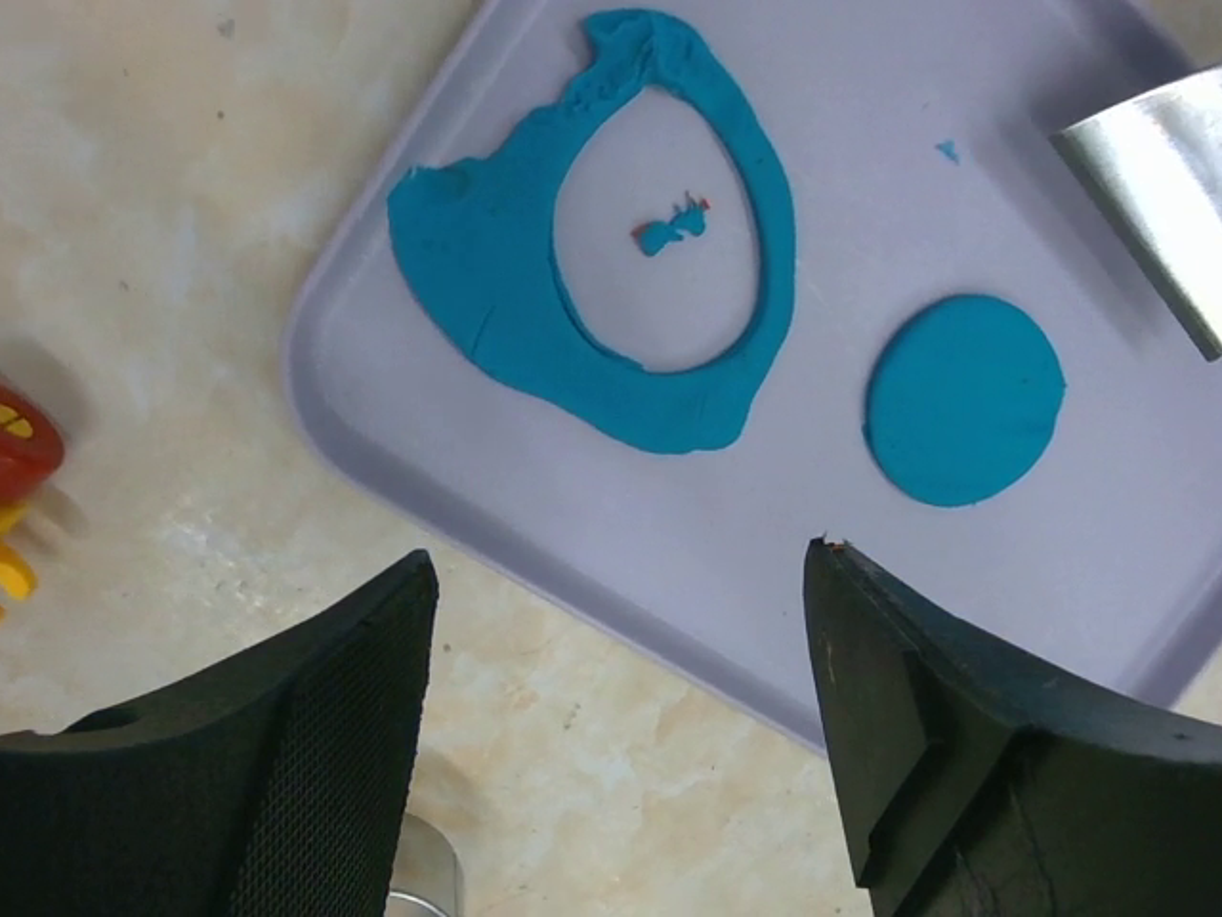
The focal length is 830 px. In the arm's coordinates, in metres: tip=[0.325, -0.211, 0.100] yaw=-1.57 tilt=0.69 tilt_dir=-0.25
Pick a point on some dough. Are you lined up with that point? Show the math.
Dough: at (468, 209)
Going straight down, the gripper lands at: (572, 468)
Gap right in the image ≈ -0.026 m
Gap up in the image ≈ 0.068 m
Image right, in the arm's axes = (cos(yaw), sin(yaw)) = (cos(-1.57), sin(-1.57)) = (0.001, -1.000)
Image up, in the arm's axes = (-sin(yaw), cos(yaw)) = (1.000, 0.001)
Move = gap right · image right + gap up · image up = -0.026 · (0.001, -1.000) + 0.068 · (1.000, 0.001) = (0.068, 0.026) m
Target = tip + move = (0.325, -0.211) + (0.068, 0.026) = (0.393, -0.185) m
Length of the move = √(0.068² + 0.026²) = 0.073 m
Lined up (within 0.02 m)? 0.073 ≥ 0.02, so no
